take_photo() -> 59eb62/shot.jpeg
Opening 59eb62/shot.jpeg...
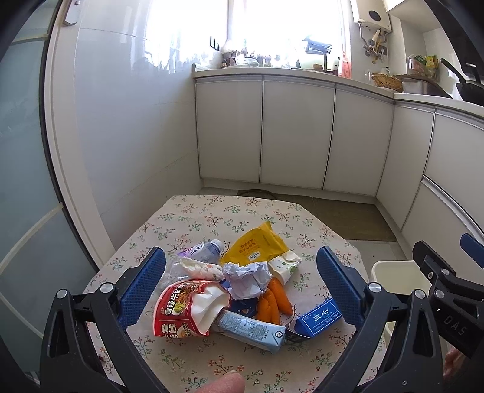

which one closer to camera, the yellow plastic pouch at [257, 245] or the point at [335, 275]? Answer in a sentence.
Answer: Comparing the yellow plastic pouch at [257, 245] with the point at [335, 275], the nearer to the camera is the point at [335, 275].
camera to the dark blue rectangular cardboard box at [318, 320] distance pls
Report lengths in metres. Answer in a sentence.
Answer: Seen from the camera, the dark blue rectangular cardboard box at [318, 320] lies at a depth of 0.216 meters.
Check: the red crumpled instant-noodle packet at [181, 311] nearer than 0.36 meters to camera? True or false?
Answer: true
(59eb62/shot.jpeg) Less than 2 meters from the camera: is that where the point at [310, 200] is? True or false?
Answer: true
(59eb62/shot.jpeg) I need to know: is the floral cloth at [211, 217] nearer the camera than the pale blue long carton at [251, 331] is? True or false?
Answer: false
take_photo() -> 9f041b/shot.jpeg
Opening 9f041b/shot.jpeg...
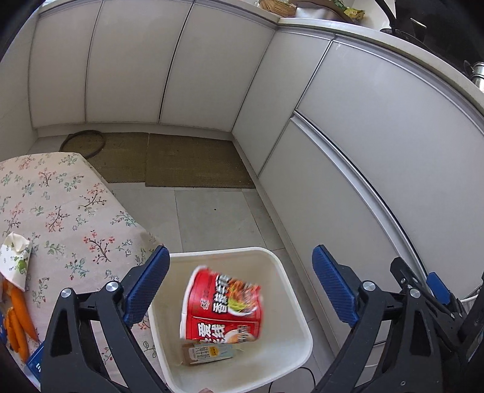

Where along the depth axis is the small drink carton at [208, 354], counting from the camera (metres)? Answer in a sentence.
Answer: From the viewpoint of this photo, the small drink carton at [208, 354] is 0.315 meters away.
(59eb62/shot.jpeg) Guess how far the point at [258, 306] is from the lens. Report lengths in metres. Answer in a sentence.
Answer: The camera sees the point at [258, 306] at a depth of 0.270 meters.
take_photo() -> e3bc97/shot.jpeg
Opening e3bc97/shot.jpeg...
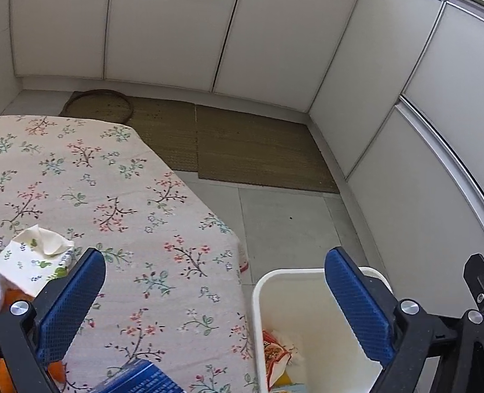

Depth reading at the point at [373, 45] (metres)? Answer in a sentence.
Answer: By my estimate, the point at [373, 45] is 0.670 meters from the camera.
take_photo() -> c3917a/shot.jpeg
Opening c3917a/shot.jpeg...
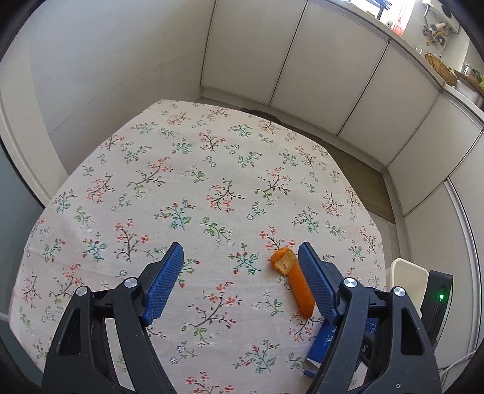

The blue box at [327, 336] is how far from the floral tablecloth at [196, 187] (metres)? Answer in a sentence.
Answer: A string stretched from the floral tablecloth at [196, 187] to the blue box at [327, 336] would measure 0.281 meters.
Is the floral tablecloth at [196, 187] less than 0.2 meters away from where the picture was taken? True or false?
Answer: false
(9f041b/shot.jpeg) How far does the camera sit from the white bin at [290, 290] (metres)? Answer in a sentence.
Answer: The white bin at [290, 290] lies at roughly 0.277 meters from the camera.
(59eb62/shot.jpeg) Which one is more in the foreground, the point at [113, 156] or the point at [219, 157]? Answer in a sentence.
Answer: Depth-wise, of the point at [113, 156] and the point at [219, 157], the nearer is the point at [113, 156].
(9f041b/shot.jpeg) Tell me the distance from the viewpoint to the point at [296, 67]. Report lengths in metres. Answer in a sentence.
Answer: From the lens, the point at [296, 67] is about 0.532 meters away.
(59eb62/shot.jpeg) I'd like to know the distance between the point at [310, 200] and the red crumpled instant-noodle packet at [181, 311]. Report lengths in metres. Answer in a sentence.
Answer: A straight line from the point at [310, 200] to the red crumpled instant-noodle packet at [181, 311] would be 1.069 meters long.
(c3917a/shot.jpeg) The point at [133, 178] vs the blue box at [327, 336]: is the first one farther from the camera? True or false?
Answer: true
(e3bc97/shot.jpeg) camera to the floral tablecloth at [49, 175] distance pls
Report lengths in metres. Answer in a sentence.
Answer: The floral tablecloth at [49, 175] lies at roughly 0.302 meters from the camera.
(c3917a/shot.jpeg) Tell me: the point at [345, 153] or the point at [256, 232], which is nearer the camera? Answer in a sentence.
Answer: Checking the point at [345, 153] against the point at [256, 232], the one with less depth is the point at [256, 232].
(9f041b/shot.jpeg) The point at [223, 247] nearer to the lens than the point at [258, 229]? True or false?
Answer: true
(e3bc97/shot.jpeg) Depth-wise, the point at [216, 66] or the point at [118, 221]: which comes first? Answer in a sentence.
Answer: Between the point at [216, 66] and the point at [118, 221], the lens is nearest to the point at [118, 221].
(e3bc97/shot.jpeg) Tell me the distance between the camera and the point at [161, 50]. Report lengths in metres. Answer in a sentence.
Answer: By my estimate, the point at [161, 50] is 0.781 meters from the camera.
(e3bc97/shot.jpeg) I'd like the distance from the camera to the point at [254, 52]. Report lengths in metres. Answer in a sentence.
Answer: From where the picture was taken, the point at [254, 52] is about 0.839 meters away.
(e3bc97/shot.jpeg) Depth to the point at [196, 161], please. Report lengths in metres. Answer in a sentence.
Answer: The camera depth at the point at [196, 161] is 0.805 meters.
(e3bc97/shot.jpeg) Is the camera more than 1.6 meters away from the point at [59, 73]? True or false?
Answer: false
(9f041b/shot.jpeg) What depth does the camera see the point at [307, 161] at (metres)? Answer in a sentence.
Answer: By my estimate, the point at [307, 161] is 0.533 meters from the camera.
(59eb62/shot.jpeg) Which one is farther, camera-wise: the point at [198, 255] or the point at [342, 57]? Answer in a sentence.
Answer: Of the pair the point at [198, 255] and the point at [342, 57], the one farther out is the point at [342, 57].
